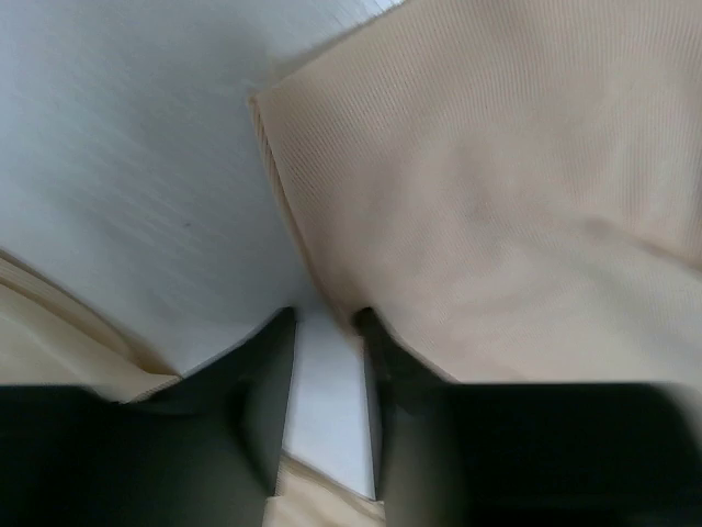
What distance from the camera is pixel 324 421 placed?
0.612 feet

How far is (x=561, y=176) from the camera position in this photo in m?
0.124

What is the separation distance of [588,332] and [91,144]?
0.583 feet

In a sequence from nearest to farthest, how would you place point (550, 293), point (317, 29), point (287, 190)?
point (317, 29) → point (287, 190) → point (550, 293)

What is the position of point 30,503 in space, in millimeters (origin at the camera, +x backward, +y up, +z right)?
(-30, -17, -22)

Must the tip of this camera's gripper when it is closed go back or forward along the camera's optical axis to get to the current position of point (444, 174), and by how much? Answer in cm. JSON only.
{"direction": "back", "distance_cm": 2.8}

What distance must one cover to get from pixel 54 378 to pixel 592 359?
209 millimetres

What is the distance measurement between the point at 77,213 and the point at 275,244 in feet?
0.185

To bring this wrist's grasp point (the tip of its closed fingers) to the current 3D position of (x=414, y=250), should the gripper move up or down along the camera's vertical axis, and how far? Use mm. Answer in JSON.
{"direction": "up", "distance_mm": 22}

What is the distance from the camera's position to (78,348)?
15.0cm

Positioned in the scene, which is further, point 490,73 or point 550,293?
point 550,293

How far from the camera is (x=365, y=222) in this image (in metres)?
0.129

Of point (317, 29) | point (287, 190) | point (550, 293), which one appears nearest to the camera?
point (317, 29)

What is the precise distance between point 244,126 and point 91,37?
1.50 inches

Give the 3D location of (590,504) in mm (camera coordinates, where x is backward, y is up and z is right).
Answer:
(-29, -16, 17)

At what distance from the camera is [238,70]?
10.2cm

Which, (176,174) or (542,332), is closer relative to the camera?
(176,174)

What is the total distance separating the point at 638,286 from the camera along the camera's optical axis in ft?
0.499

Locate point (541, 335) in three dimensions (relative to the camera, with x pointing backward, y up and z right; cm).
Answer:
(-16.3, -2.6, 7.6)

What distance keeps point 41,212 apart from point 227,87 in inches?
2.58

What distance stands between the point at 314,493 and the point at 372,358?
15.1 cm

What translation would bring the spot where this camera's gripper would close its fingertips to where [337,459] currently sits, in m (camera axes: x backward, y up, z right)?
(-0.056, -0.075, 0.003)

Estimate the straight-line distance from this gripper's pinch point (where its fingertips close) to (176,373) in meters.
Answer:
0.064

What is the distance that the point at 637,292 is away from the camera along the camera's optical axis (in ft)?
0.505

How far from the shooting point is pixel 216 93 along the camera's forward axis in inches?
4.14

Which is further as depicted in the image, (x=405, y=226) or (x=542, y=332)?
(x=542, y=332)

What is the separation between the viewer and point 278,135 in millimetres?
112
